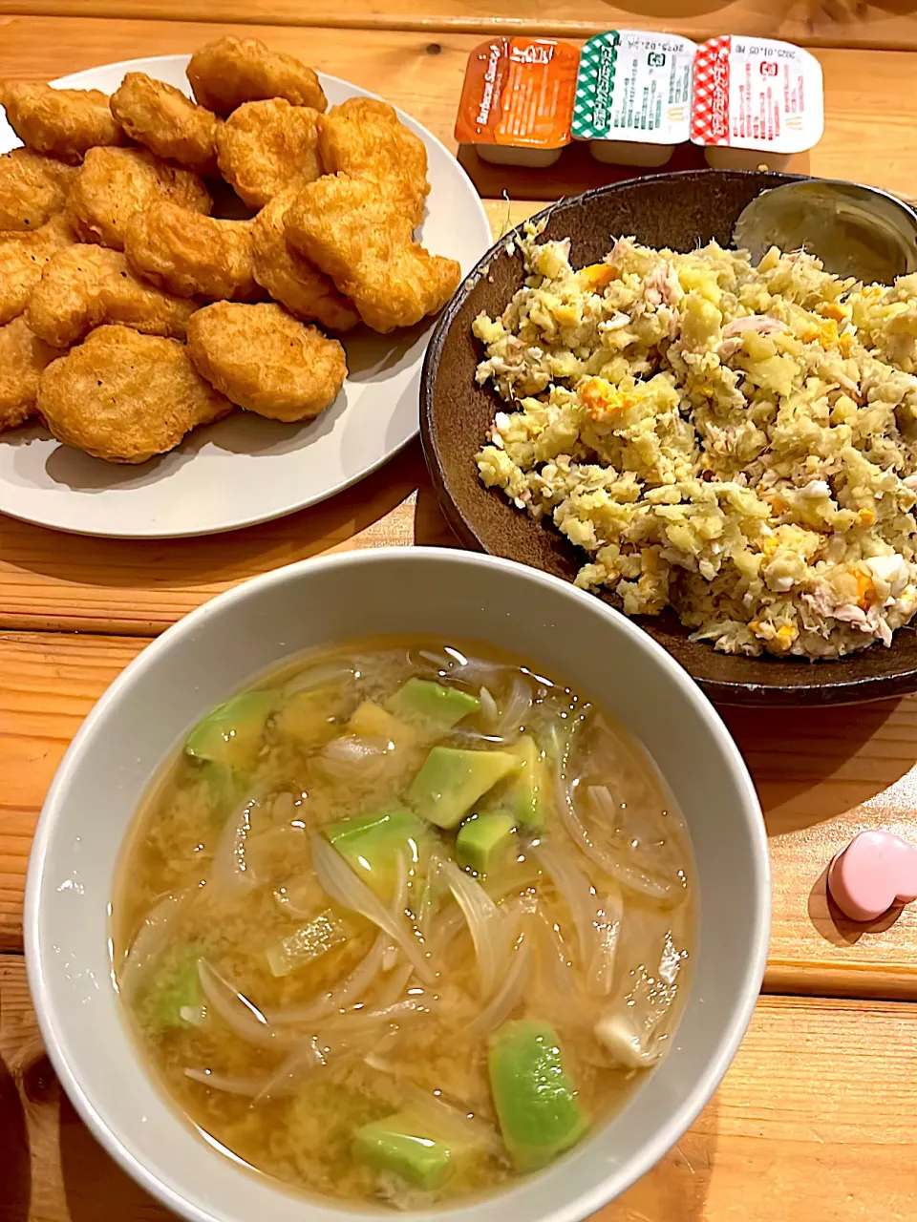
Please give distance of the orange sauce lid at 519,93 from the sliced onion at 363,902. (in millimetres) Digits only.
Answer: 284
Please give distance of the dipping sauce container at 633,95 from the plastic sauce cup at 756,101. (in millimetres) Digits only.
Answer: 40
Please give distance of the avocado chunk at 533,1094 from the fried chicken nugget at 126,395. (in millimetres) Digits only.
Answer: 227
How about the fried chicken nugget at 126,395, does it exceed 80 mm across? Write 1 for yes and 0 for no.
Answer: 0
